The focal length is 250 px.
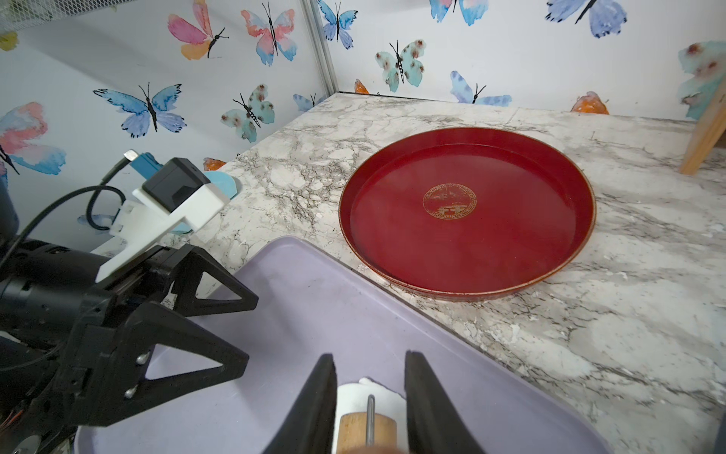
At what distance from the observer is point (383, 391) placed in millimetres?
212

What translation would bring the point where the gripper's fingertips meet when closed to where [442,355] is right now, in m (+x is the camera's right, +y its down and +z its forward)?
(0.067, 0.056, 0.127)

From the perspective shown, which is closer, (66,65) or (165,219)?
(165,219)

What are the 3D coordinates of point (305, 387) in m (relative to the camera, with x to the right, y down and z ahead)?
(-0.018, 0.045, 0.076)

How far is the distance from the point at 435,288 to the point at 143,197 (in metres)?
0.256

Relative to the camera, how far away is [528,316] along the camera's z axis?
232 mm

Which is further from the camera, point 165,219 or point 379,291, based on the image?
point 379,291

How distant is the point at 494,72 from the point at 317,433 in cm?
61.8

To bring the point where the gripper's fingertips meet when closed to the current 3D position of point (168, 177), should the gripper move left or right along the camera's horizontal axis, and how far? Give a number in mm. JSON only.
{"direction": "left", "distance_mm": 135}

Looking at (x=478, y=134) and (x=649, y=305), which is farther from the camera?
(x=478, y=134)

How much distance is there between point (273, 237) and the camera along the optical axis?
383mm

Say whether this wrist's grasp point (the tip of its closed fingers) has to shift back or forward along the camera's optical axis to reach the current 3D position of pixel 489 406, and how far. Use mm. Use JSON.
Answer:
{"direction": "forward", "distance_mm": 97}

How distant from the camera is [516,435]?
17.8 centimetres

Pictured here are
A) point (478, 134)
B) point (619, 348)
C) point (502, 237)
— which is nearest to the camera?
point (619, 348)

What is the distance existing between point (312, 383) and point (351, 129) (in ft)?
1.839

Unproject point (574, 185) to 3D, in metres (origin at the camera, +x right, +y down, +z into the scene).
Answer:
(0.250, -0.044, 0.302)

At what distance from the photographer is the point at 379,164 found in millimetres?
430

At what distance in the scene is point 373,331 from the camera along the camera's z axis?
0.820ft

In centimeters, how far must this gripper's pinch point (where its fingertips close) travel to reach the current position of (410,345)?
15.4

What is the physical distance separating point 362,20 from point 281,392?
742 millimetres

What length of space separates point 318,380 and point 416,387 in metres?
0.030

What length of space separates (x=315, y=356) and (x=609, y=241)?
1.051ft

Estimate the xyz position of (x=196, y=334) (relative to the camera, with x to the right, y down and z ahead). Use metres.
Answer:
(-0.107, 0.064, 0.160)

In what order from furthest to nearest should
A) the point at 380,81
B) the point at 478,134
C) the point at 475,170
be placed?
the point at 380,81
the point at 478,134
the point at 475,170

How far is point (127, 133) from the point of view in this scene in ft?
1.696

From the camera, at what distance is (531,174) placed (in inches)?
13.74

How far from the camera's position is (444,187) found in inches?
14.66
